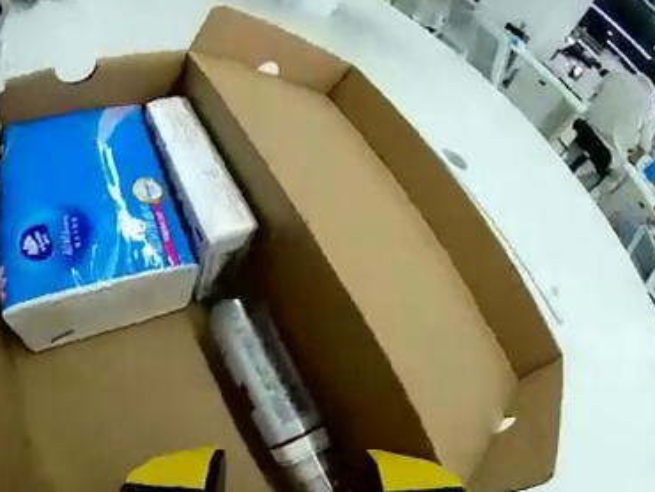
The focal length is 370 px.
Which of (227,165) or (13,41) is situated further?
(13,41)

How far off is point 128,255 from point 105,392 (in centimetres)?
7.7

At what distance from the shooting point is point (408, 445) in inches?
5.34

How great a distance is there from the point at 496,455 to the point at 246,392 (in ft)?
0.417

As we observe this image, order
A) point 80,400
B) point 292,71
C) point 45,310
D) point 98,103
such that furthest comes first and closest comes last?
point 292,71, point 98,103, point 80,400, point 45,310

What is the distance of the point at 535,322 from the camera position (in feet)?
0.770

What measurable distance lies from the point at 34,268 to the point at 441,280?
22.9cm

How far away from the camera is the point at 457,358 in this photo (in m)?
0.187

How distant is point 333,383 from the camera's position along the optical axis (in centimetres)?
16.5

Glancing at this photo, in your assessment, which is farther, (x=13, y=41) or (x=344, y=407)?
(x=13, y=41)

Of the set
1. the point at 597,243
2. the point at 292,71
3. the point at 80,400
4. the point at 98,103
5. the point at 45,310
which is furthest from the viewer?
the point at 597,243

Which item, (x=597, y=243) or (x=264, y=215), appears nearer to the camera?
(x=264, y=215)

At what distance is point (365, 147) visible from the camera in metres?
0.297

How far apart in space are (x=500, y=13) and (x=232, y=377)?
19.283ft

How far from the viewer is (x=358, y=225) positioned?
0.651 ft

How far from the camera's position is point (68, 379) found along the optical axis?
15.2 centimetres

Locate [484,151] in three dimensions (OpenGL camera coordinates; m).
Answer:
(0.256, 0.157, -0.559)

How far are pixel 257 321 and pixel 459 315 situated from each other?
12.4cm

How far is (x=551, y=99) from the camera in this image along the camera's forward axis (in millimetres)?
2504

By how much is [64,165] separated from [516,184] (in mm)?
587

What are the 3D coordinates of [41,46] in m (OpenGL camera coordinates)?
(-0.327, 0.256, -0.303)

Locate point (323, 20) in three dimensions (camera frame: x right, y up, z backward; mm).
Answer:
(5, 448, -644)

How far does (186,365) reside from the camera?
18.8 cm
